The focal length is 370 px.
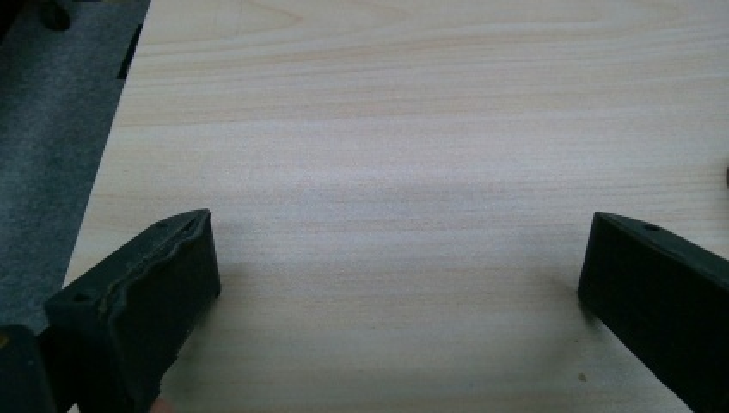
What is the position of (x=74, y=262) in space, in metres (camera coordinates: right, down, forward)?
(-0.082, 0.016, 0.104)

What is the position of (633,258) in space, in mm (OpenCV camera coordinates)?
(51, 10, 71)

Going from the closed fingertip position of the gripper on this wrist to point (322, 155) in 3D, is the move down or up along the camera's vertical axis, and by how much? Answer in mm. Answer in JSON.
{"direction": "up", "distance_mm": 23}

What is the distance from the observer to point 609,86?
0.414 feet

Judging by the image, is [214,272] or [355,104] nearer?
[214,272]

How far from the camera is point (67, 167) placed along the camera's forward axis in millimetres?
750

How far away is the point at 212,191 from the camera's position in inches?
4.43

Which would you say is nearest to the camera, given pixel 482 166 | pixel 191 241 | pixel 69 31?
pixel 191 241

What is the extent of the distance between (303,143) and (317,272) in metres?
0.042

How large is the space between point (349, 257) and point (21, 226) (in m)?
0.873

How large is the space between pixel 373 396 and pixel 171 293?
2.02 inches

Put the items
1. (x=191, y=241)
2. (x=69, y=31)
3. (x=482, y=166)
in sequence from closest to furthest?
(x=191, y=241) → (x=482, y=166) → (x=69, y=31)

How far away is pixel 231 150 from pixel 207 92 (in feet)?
0.089

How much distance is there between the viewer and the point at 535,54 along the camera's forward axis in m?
0.133

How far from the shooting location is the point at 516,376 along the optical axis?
0.291 feet

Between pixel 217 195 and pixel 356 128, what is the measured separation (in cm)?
4.8

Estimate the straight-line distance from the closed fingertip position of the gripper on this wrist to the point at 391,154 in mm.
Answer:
24

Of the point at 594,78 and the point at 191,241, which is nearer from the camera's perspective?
the point at 191,241

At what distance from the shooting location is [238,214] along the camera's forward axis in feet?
0.358

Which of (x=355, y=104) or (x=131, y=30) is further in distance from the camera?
(x=131, y=30)

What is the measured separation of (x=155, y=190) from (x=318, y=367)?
0.072 m

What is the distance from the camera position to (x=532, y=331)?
93 millimetres

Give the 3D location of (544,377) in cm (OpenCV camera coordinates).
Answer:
(4.3, 4.1, 8.9)

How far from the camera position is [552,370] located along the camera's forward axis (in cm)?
8.9

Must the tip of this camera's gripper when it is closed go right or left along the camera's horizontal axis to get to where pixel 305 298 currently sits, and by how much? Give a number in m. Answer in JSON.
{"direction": "left", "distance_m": 0.025}

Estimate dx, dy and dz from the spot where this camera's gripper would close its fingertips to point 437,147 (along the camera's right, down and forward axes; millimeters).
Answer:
(13, -26, 3)

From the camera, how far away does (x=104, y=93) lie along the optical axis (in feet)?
2.736
